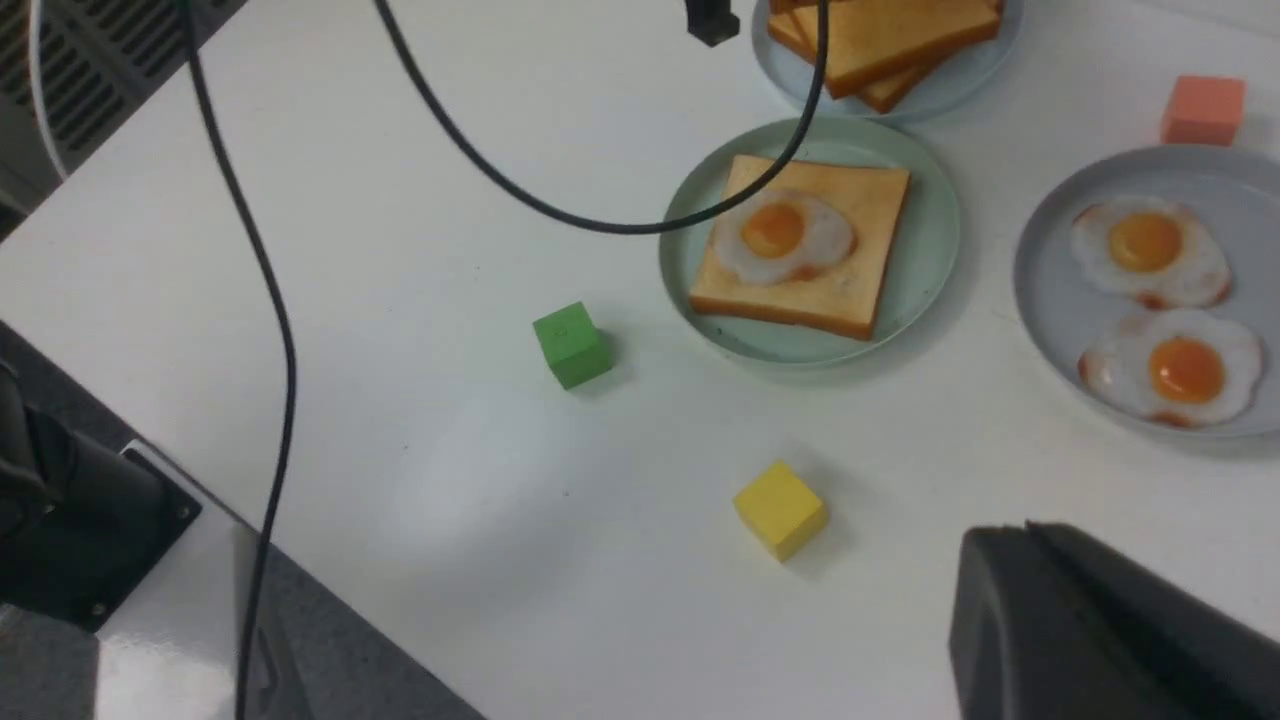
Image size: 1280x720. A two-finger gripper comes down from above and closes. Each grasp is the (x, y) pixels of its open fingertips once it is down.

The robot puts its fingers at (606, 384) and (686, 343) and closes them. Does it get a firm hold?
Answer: No

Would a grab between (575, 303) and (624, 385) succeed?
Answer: Yes

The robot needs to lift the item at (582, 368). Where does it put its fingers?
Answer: [[539, 371], [619, 334]]

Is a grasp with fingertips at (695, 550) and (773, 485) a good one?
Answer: No

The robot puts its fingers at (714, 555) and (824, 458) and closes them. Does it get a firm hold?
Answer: Yes

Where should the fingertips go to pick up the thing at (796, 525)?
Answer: [[743, 552], [820, 484]]

